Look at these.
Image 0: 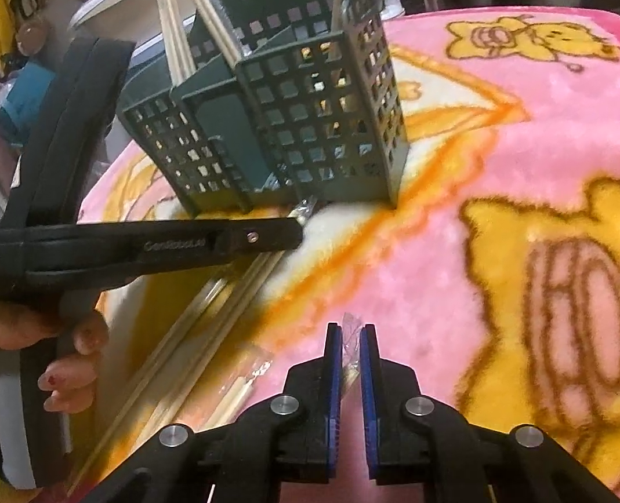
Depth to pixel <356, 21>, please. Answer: 5.5 inches.
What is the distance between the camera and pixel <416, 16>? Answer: 17.9 inches.
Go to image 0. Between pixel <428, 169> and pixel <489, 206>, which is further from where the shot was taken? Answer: Pixel <428, 169>.
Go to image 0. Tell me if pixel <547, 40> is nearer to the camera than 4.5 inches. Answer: Nope.
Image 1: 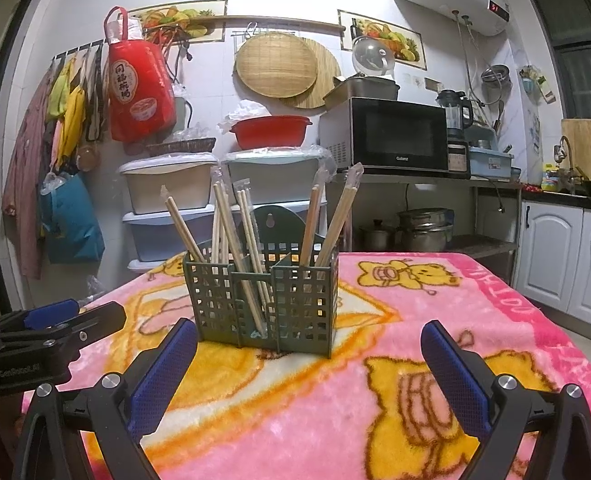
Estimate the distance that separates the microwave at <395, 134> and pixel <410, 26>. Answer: 42.5 inches.
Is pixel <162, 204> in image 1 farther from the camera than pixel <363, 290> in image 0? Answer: Yep.
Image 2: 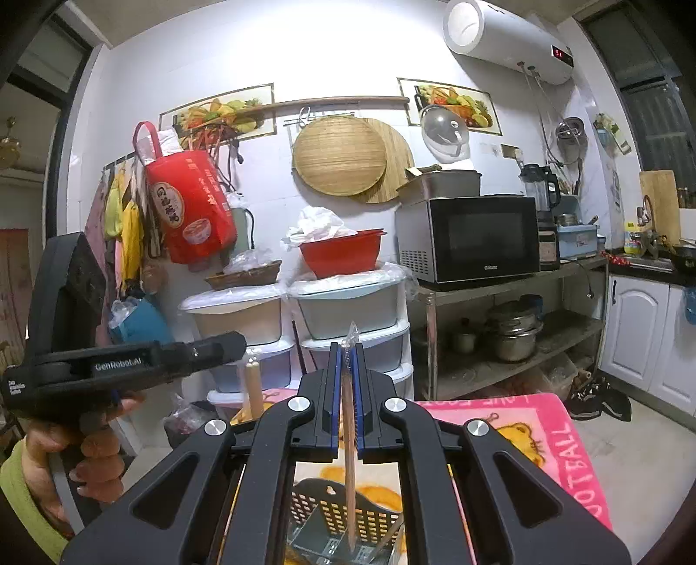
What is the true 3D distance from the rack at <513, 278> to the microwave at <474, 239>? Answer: 8.3 inches.
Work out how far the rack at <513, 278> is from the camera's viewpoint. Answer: 30.5 inches.
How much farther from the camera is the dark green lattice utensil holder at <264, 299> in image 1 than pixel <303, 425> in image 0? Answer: 8.5 inches.
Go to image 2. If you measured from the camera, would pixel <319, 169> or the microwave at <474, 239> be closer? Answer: The microwave at <474, 239>.
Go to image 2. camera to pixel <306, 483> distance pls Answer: 9.6 inches.
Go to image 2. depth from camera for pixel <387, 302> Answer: 30.7 inches.
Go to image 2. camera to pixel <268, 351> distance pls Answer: 29.8 inches.
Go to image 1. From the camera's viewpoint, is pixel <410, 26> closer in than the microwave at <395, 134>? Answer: Nope.
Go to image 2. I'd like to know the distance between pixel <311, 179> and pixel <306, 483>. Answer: 39.0 inches.
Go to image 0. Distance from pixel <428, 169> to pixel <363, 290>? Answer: 3.6 inches.
